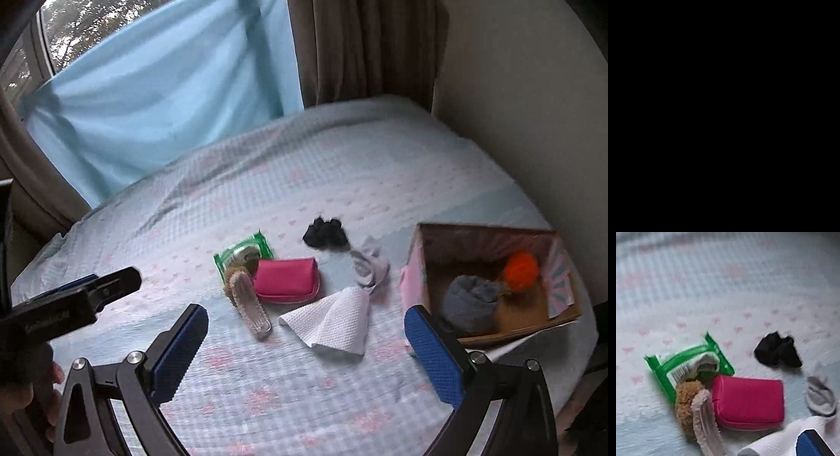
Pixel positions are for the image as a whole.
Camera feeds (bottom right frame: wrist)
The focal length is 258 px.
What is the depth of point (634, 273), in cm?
44.5
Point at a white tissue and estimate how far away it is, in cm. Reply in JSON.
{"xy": [784, 449], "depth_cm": 34.0}
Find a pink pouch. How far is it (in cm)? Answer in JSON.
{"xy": [749, 402], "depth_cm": 34.2}
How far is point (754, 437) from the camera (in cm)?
35.6
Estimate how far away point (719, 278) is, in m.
0.48
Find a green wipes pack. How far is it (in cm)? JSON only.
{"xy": [688, 366], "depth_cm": 34.1}
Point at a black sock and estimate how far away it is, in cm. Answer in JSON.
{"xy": [778, 350], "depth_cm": 41.4}
